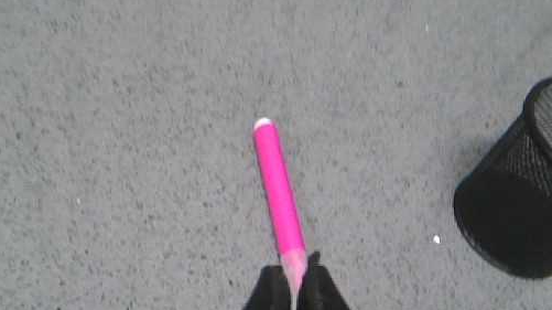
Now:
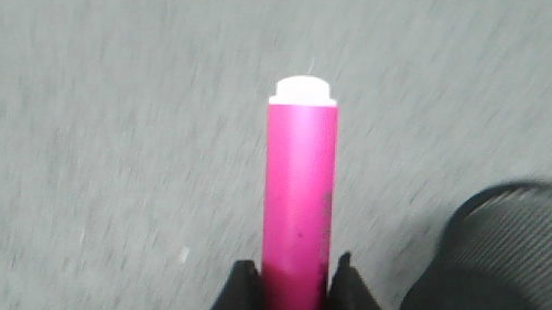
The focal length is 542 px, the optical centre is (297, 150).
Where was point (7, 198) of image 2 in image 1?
[201, 20]
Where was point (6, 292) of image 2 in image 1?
[188, 69]
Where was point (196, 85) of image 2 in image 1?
[344, 8]
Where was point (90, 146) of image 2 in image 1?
[263, 13]
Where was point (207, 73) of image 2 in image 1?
[354, 4]
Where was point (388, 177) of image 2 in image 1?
[468, 109]
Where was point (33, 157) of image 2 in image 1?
[224, 5]
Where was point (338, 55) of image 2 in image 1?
[450, 29]
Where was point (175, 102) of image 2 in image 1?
[328, 11]
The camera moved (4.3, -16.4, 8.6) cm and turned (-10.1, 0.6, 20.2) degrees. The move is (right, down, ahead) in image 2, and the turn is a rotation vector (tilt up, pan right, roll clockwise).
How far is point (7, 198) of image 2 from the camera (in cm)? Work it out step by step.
Same point in image 1: (201, 20)
Lens distortion: small
With the camera's turn undone = (201, 20) rotated by (10.1, -0.6, -20.2) degrees = (131, -39)
Shift in y = -39 - 198 = -237 px
Pixels from centre = -39 - 150 = -189 px
Depth = (focal length * move down - pixels from centre * move ahead) / shift = (542 * (-16.4) - (-189) * 8.6) / (-237) = (-8888.8 - (-1625.4)) / (-237) = -7263.4 / (-237) = 30.6 cm
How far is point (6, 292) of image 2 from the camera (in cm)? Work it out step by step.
Same point in image 1: (188, 69)
Lens distortion: small
With the camera's turn undone = (188, 69) rotated by (10.1, -0.6, -20.2) degrees = (139, 16)
Shift in y = 16 - 292 = -276 px
Pixels from centre = 16 - 150 = -134 px
Depth = (focal length * move down - pixels from centre * move ahead) / shift = (542 * (-16.4) - (-134) * 8.6) / (-276) = (-8888.8 - (-1152.4)) / (-276) = -7736.4 / (-276) = 28.0 cm
